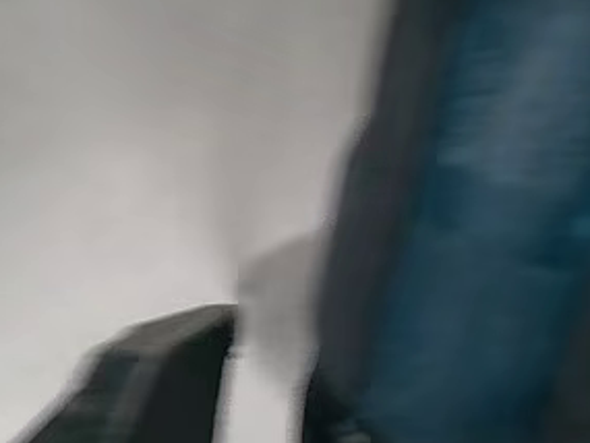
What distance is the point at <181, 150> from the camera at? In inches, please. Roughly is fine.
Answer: approximately 4 inches
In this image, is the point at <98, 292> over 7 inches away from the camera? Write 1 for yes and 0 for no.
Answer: 0
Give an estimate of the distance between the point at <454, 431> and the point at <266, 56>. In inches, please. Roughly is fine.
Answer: approximately 2 inches
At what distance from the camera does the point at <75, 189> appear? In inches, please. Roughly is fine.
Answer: approximately 4 inches
